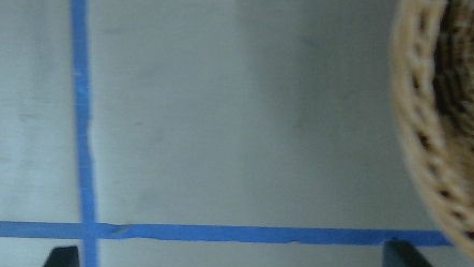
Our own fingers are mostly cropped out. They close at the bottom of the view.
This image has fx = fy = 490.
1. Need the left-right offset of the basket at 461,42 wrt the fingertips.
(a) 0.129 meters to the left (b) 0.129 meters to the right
b
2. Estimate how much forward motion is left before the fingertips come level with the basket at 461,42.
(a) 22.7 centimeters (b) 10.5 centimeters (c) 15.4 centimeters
b
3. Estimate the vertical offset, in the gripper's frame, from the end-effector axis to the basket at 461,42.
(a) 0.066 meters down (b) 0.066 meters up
b
